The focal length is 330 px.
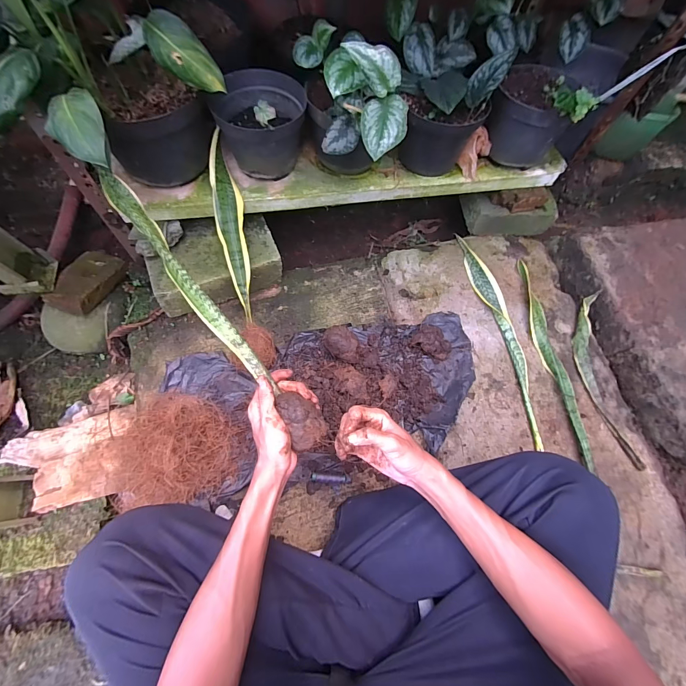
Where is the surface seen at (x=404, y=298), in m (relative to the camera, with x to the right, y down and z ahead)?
(0.145, -0.104, 0.779)

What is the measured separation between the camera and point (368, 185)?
0.70 m

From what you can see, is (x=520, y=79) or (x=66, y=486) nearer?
(x=66, y=486)

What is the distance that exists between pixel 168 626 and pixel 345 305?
1.916 ft

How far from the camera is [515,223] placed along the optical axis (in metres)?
0.84

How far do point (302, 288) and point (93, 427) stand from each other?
492 mm

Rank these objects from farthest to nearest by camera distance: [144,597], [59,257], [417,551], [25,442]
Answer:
[59,257] → [25,442] → [417,551] → [144,597]

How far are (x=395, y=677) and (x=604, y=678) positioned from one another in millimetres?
221

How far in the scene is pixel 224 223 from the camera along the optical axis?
0.65 meters

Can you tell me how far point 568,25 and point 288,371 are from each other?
34.63 inches

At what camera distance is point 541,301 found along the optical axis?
0.81m

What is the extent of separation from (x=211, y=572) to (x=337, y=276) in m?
0.60

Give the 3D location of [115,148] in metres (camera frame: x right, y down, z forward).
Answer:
(-0.391, -0.334, 0.572)

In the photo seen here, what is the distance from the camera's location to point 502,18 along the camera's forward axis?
24.74 inches

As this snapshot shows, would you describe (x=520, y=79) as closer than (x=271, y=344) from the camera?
No

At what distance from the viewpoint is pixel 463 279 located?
2.655 feet

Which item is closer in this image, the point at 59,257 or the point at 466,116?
the point at 466,116

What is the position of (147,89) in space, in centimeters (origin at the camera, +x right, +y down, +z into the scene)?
(-34.2, -44.2, 58.0)

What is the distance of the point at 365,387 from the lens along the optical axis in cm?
64.2

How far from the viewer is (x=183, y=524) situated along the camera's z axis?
1.345 feet

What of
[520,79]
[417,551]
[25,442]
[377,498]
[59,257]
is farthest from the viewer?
[59,257]

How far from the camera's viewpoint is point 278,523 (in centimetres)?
58.2

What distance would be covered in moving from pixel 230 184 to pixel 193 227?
155 millimetres
